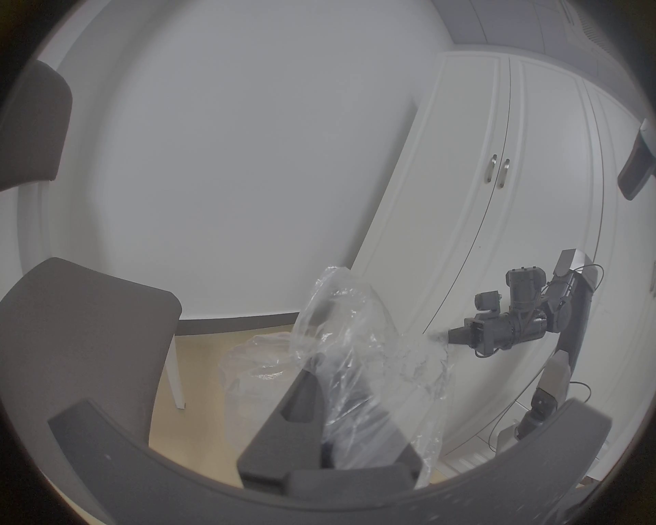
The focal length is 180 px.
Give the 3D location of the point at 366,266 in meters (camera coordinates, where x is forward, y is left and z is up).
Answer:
(0.743, -0.162, -0.013)

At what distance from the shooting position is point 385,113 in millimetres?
735

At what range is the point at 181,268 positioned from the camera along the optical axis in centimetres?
53.0

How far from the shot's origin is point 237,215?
0.588 meters

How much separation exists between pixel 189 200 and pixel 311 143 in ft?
1.611

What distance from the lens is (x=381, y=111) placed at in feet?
2.349

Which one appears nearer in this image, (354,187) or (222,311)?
(222,311)

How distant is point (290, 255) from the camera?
2.679 feet

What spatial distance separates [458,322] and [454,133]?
686 millimetres

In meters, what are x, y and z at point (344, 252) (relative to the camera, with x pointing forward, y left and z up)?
(1.052, -0.099, 0.067)

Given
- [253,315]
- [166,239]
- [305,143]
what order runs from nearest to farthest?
[166,239] < [305,143] < [253,315]

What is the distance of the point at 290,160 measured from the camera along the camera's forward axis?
609 millimetres

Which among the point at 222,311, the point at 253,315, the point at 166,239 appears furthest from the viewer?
the point at 253,315

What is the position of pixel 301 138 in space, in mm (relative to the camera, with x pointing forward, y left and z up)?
(588, 99, 474)

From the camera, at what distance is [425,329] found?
53.9 centimetres

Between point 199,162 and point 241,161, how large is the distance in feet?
0.454

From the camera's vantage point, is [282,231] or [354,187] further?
[354,187]

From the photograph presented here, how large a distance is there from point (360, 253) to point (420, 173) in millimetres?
412

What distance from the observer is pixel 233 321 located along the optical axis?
0.770 m

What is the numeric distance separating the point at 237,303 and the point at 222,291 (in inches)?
3.99

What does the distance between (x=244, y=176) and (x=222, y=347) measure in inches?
28.02

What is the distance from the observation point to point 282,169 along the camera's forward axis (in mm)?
608
